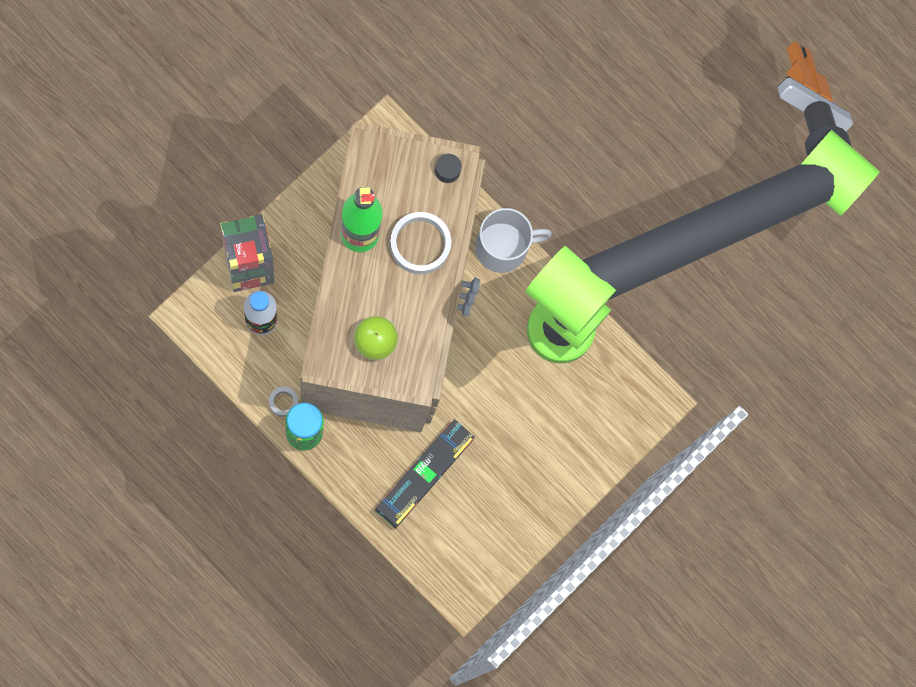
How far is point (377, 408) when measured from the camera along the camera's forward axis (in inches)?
136.75

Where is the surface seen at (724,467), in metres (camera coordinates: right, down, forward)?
(0.537, 0.250, 4.436)

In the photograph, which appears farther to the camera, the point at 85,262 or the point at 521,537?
the point at 85,262

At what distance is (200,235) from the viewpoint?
4.448m

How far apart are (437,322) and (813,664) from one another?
4.606 feet

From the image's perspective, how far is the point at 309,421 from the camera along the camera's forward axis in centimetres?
348.1

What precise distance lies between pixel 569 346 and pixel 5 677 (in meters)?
1.386

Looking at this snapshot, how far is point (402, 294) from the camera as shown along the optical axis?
339.3 centimetres

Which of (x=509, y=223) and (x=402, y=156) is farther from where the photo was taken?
(x=509, y=223)

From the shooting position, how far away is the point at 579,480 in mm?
3638

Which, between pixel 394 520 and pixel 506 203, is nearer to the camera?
pixel 394 520

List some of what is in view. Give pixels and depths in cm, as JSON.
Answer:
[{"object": "mug", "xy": [506, 240], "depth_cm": 370.0}]

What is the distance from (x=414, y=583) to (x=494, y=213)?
62.1cm

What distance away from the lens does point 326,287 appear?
3.386 meters

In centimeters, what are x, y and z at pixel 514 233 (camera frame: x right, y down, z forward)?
(9.6, -18.5, 370.3)

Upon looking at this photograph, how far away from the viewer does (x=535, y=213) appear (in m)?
4.506

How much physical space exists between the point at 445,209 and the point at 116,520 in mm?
1249

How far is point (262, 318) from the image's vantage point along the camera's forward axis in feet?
11.573
